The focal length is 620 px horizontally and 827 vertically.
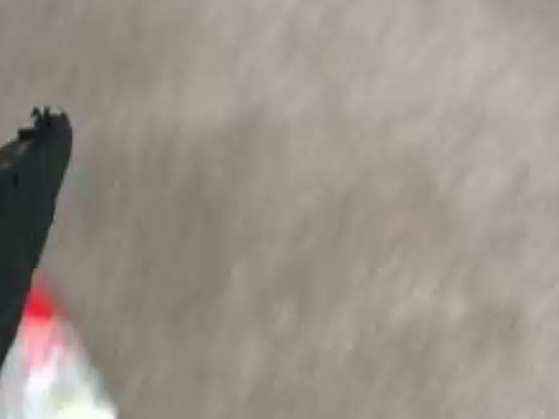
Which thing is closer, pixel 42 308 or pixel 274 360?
pixel 42 308

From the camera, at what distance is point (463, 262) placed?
39.9 cm

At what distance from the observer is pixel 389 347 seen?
0.35m

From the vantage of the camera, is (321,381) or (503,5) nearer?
(321,381)

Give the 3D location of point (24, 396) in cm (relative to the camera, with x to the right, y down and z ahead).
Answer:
(-9.9, 5.5, 24.5)

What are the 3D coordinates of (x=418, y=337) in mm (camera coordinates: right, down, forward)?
(81, 55, 365)

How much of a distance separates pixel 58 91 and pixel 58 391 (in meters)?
0.13

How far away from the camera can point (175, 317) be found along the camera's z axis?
0.31 meters

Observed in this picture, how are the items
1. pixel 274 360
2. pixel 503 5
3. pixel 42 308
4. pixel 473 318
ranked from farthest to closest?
1. pixel 503 5
2. pixel 473 318
3. pixel 274 360
4. pixel 42 308

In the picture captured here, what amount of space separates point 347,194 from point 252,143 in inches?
2.51

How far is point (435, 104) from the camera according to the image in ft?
1.44

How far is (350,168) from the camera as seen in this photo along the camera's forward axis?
0.39 meters

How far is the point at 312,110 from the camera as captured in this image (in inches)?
15.36

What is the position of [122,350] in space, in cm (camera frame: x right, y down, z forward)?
(-7.3, 4.9, 29.2)

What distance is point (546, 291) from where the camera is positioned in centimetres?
42.2

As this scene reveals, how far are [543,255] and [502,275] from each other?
4.4 centimetres

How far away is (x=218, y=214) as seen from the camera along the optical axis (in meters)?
0.34

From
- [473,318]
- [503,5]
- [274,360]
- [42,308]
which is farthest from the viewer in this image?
[503,5]

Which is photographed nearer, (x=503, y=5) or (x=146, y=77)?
(x=146, y=77)

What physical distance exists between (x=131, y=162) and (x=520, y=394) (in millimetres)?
252

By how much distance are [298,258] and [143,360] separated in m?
0.10

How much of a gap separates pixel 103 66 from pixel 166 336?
4.68 inches

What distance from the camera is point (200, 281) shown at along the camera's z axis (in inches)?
12.62
